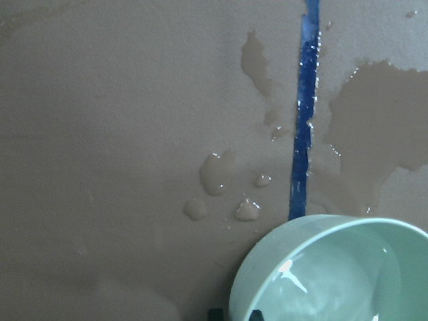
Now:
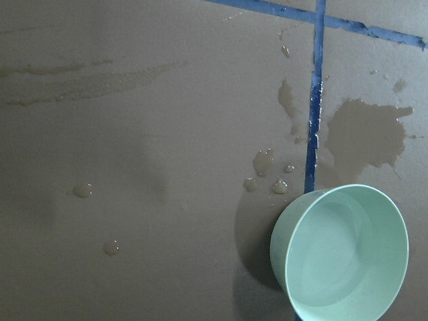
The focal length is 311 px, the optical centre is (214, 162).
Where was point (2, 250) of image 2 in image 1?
out of view
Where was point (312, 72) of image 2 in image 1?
[302, 16]
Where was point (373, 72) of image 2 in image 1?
[411, 14]
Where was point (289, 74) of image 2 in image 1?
[260, 21]
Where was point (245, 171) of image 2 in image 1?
[185, 188]
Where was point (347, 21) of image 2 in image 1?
out of view
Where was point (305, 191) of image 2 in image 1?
[290, 215]
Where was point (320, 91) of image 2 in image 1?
[317, 49]
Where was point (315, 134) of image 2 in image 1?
[308, 122]
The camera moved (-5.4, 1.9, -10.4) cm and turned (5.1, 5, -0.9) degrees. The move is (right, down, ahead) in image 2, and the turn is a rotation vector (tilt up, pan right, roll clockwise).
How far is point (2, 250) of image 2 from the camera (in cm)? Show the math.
In image 1: out of view, so can't triangulate
Estimated depth ≈ 20.6 cm
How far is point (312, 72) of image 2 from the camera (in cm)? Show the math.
In image 1: (302, 16)
Lens distortion: small
Corrected for the turn = (302, 16) rotated by (-5.1, -5, 0.9) degrees = (273, 52)
Shift in x = 273 - 312 = -39 px
Pixels from centre = 273 - 214 = 59 px
Depth = (focal length * move right - pixels from centre * move ahead) / shift = (311 * (-5.4) - 59 * (-10.4)) / (-39) = (-1679.4 - (-613.6)) / (-39) = -1065.8 / (-39) = 27.3 cm
